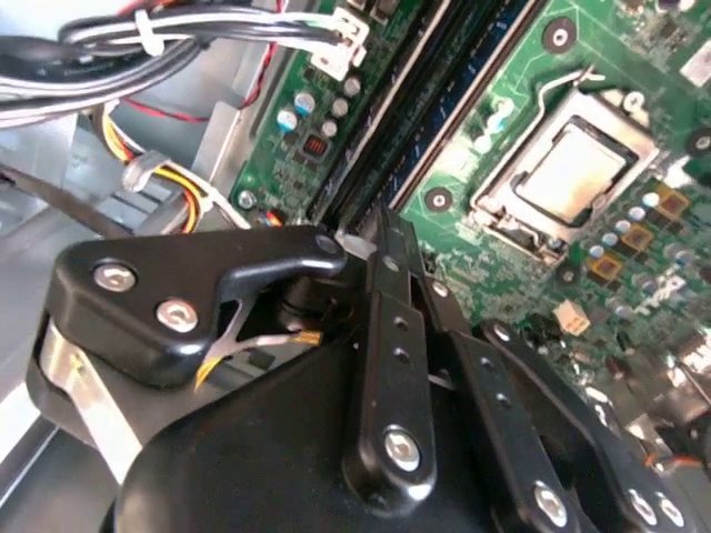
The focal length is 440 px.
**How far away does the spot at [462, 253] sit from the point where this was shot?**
around 20.7 centimetres

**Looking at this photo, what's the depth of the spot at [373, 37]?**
around 15.4 centimetres

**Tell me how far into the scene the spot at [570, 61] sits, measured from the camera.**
around 16.2 centimetres

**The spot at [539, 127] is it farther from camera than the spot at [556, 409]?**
yes

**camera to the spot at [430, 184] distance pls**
around 19.1 centimetres

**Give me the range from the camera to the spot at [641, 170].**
around 17.6 centimetres

